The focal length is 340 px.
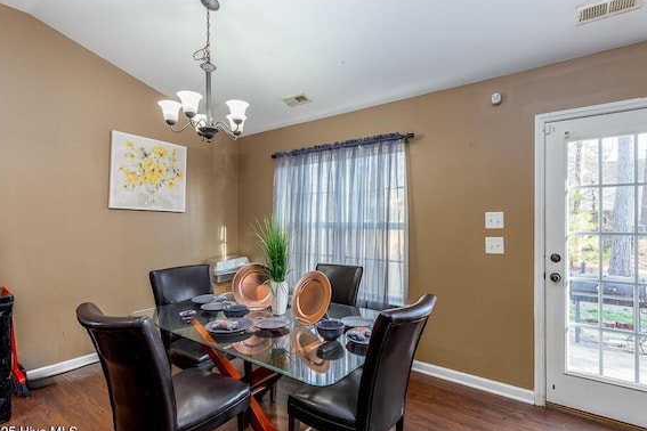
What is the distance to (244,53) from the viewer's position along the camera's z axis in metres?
2.86

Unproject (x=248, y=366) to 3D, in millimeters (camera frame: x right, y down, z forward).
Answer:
(-480, 969, 2212)

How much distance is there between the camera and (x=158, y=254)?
3.72m

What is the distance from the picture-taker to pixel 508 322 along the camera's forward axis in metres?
2.54

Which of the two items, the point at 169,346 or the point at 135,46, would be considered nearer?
the point at 169,346

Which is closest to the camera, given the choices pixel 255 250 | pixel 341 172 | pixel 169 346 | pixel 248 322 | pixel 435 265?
pixel 248 322

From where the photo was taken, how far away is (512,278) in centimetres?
252

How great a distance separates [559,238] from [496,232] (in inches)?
16.2

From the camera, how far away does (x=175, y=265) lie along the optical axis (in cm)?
385

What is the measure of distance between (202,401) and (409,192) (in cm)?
223

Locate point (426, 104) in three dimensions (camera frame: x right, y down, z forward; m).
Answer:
(0.91, -0.99, 2.95)

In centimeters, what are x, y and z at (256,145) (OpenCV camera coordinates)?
(-85, -89, 432)

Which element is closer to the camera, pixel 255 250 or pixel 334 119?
pixel 334 119

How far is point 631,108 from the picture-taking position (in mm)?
2108

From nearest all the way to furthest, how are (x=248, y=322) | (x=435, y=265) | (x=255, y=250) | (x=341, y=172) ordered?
(x=248, y=322), (x=435, y=265), (x=341, y=172), (x=255, y=250)

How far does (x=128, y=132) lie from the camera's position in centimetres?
346

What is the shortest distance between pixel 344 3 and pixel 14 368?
3557 mm

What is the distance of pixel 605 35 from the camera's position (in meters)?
2.06

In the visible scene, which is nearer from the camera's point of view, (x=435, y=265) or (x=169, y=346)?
(x=169, y=346)

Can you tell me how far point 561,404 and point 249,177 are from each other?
3.81 m

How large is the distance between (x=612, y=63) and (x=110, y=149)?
4159mm

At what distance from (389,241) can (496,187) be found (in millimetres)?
1011

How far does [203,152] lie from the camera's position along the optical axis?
4.13m
